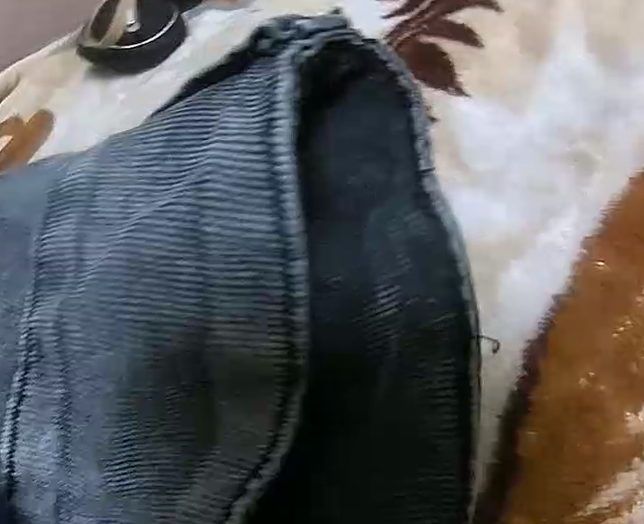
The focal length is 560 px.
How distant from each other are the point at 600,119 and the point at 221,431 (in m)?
0.144

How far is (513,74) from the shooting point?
0.571ft

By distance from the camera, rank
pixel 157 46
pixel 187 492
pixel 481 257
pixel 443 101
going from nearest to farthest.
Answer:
1. pixel 187 492
2. pixel 481 257
3. pixel 443 101
4. pixel 157 46

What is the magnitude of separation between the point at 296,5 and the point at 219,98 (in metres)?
0.181

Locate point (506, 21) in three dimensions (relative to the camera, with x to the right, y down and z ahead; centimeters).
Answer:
(7.3, -9.1, 18.8)

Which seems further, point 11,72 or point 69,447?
point 11,72

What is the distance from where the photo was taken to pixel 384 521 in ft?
0.270

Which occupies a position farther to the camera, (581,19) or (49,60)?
(49,60)

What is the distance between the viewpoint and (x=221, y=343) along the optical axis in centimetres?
8.6

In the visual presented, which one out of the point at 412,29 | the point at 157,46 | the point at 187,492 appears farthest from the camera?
the point at 157,46

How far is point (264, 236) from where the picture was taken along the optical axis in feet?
0.284

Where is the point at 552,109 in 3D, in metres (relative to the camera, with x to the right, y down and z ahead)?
(0.075, -0.049, 0.162)

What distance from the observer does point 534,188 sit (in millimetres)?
150

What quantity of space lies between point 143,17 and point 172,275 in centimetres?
22.4

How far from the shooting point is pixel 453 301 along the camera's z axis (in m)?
0.092

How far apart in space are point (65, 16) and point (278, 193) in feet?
1.215

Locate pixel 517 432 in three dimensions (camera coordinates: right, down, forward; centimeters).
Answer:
(4.6, 3.6, 11.7)

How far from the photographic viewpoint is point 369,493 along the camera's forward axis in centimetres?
8.4

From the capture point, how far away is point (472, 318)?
0.301 feet

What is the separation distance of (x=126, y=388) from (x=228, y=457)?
0.073 ft

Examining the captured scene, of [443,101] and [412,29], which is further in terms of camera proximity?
[412,29]

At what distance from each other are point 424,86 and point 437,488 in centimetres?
13.9

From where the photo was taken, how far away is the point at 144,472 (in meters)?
0.085
